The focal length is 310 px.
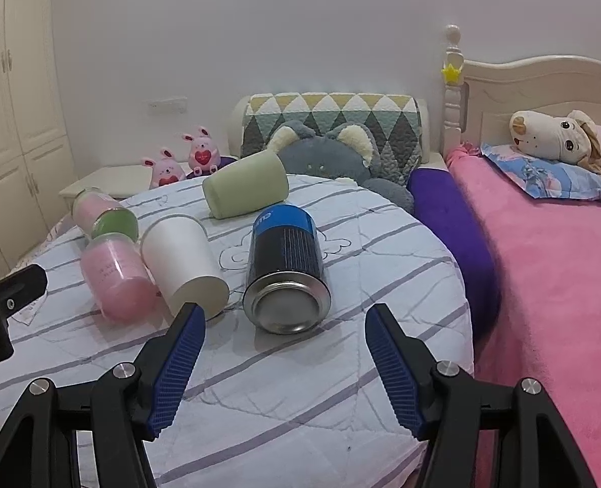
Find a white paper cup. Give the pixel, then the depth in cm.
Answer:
[186, 261], 23.8 cm

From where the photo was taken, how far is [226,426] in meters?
0.164

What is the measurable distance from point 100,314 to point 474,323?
607 millimetres

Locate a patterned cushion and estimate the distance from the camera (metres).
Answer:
(330, 122), 1.024 metres

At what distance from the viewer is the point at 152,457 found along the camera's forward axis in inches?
5.52

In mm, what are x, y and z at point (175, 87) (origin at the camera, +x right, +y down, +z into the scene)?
(-598, -752, 1261)

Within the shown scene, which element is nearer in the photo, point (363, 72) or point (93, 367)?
point (93, 367)

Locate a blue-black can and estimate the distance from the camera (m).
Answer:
(287, 269), 0.213 m

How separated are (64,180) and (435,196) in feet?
7.071

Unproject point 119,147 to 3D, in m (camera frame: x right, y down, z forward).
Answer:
(-1.056, -0.559, 1.524)

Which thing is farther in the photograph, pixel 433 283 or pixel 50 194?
pixel 50 194

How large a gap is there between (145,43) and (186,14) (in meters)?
0.276

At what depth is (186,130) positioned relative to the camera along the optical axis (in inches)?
54.32

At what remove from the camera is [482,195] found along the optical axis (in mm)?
774

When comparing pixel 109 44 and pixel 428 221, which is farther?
pixel 109 44

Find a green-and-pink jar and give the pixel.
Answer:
(105, 213)

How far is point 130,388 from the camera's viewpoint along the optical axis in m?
0.066

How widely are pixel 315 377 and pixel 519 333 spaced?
0.429m

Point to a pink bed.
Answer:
(583, 289)

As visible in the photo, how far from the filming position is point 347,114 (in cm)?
100.8

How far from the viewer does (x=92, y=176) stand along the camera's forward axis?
1507 mm

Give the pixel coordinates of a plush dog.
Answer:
(593, 147)

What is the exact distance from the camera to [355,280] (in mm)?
283
